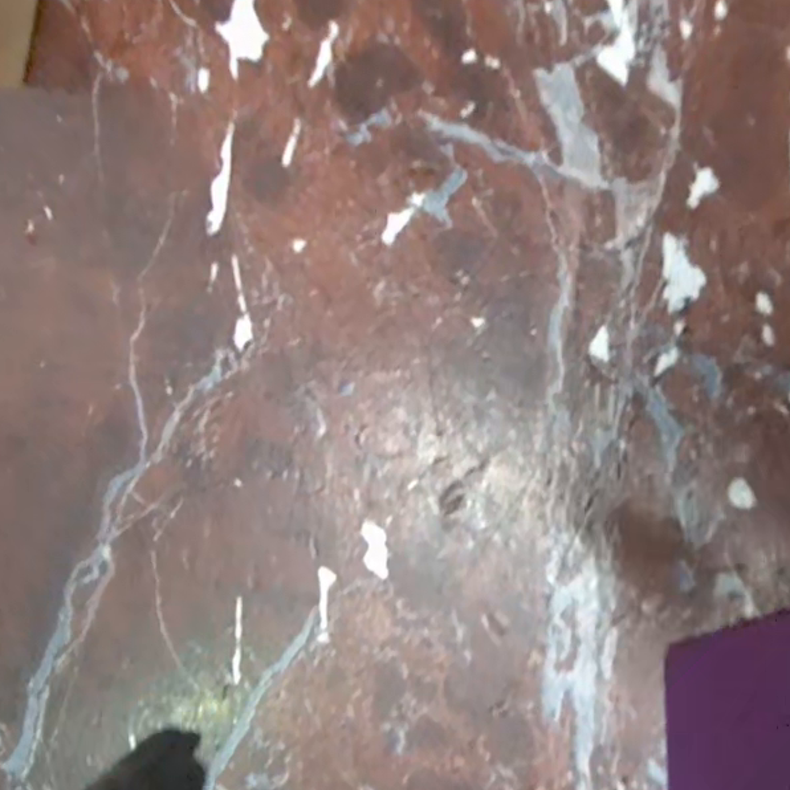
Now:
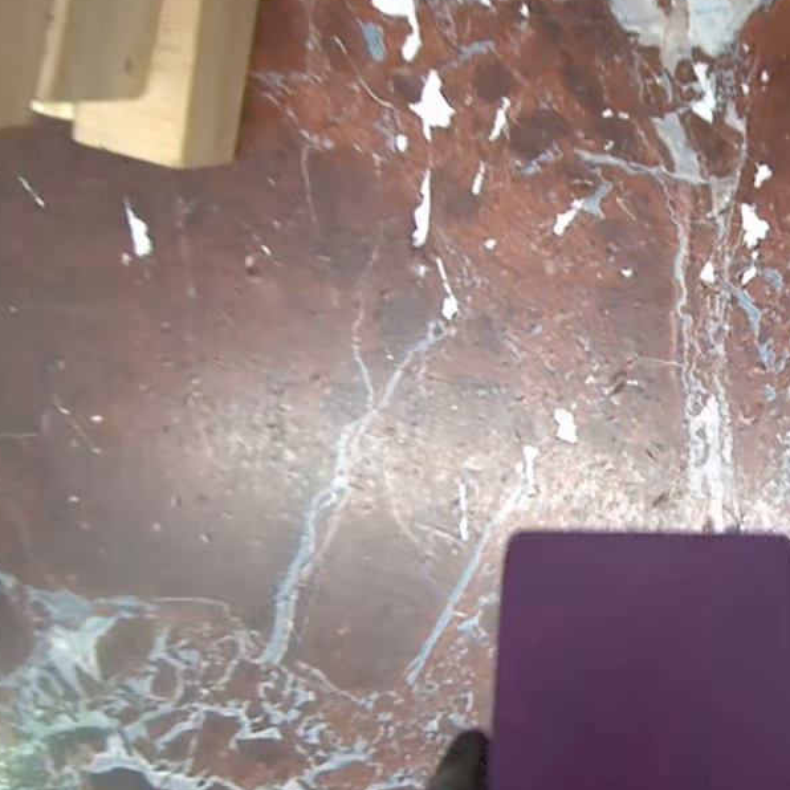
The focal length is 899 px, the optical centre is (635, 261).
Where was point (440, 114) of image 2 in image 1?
[251, 41]
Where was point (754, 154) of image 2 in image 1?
[692, 147]
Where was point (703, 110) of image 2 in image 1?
[613, 62]
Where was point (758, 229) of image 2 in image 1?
[689, 283]
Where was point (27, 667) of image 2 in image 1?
out of view
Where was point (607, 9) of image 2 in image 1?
out of view
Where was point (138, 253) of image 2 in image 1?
out of view
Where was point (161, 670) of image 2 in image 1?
out of view
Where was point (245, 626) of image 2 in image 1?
out of view
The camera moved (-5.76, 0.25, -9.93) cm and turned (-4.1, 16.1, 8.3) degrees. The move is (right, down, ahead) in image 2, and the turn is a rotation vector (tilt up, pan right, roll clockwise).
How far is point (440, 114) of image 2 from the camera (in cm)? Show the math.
In image 1: (251, 41)
Lens distortion: small, but non-square pixels can throw off triangulation
Depth ~ 22.0 cm
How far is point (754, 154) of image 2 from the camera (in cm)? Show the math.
In image 1: (692, 147)
Lens distortion: small
Without the rotation = (692, 147) rotated by (4.1, -16.1, -8.3) degrees = (413, 89)
Shift in x = 413 - 754 = -341 px
Pixels from centre = 413 - 635 = -222 px
Depth = (focal length * move right - pixels from centre * move ahead) / shift = (899 * (-5.76) - (-222) * (-9.93)) / (-341) = (-5178.24 - 2204.46) / (-341) = -7382.7 / (-341) = 21.7 cm
